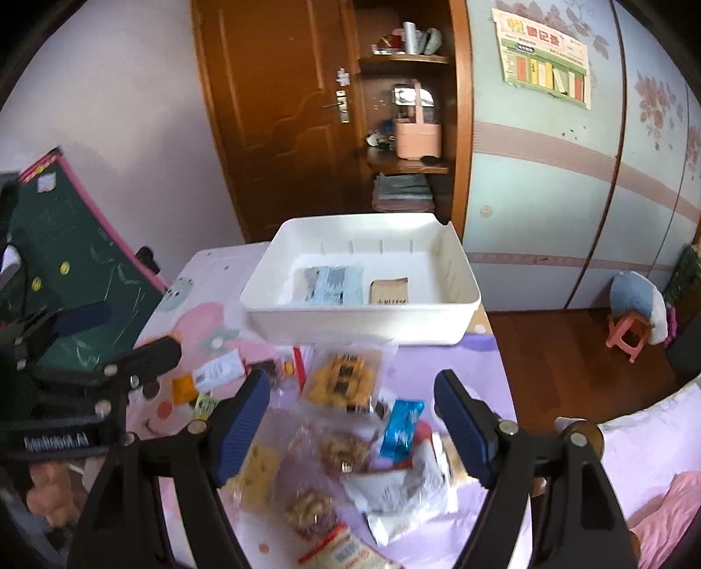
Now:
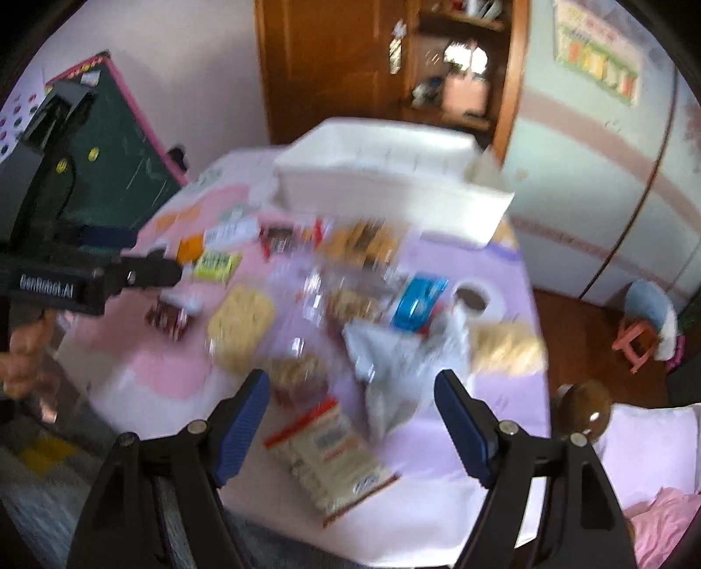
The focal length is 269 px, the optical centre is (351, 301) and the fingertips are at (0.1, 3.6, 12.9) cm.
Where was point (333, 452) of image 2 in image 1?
[351, 561]
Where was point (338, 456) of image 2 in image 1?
[355, 563]
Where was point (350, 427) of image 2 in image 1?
[360, 542]
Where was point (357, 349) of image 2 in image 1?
[354, 495]
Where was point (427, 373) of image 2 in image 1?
[413, 509]
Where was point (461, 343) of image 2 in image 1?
[438, 477]
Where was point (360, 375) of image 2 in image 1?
[360, 510]
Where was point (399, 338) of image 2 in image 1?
[386, 481]
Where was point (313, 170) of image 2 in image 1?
[279, 309]
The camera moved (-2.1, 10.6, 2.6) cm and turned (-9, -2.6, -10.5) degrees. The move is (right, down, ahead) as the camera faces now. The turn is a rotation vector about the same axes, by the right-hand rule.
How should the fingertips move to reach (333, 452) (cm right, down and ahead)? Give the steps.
Same point in image 1: (351, 561)
Lens distortion: too large to triangulate
Depth by eye ≈ 17.6 cm
Right of the camera ≈ -1.3 cm
Down from the camera ≈ 11.1 cm
From the fingertips = (right, down, depth) − fingertips = (-1.3, 11.1, 17.6) − (0.1, 3.6, 12.9) = (-1.4, 7.5, 4.7) cm
Between the fingers? no
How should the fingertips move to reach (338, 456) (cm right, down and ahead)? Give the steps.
Same point in image 1: (355, 563)
Lens distortion: too large to triangulate
Depth by eye ≈ 17.4 cm
Right of the camera ≈ -0.9 cm
Down from the camera ≈ 11.4 cm
From the fingertips = (right, down, depth) − fingertips = (-0.9, 11.4, 17.4) − (0.1, 3.6, 12.9) = (-1.0, 7.8, 4.5) cm
Between the fingers? no
